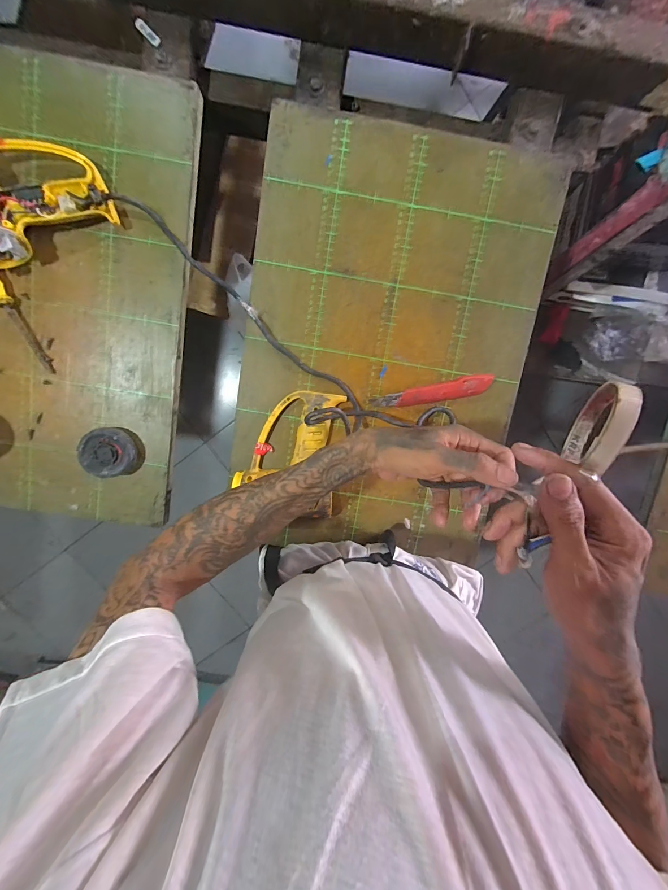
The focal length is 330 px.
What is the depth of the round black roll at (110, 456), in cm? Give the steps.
Opposite edges: (76, 452), (145, 452)
Actual size across the view: about 9.7 cm
Size in the image = 145 - 76 = 69 px
Depth = focal length * actual size / size in the image = 330 * 9.7 / 69 = 46.4 cm
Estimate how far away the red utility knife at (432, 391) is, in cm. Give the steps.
Opposite edges: (371, 405), (493, 380)
Actual size across the view: about 17.8 cm
Size in the image = sqrt((493 - 371)^2 + (405 - 380)^2) = 125 px
Depth = focal length * actual size / size in the image = 330 * 17.8 / 125 = 47.0 cm
